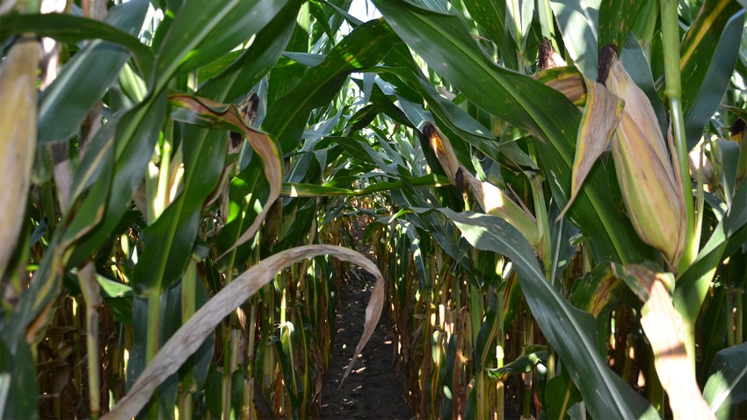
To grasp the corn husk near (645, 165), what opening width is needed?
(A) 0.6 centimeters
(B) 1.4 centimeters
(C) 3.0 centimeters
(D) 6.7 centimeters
(D) 6.7 centimeters
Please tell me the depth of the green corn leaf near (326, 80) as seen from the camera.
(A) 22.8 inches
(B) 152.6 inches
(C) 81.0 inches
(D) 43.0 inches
(D) 43.0 inches
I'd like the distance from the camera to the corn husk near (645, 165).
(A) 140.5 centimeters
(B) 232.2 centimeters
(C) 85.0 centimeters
(C) 85.0 centimeters
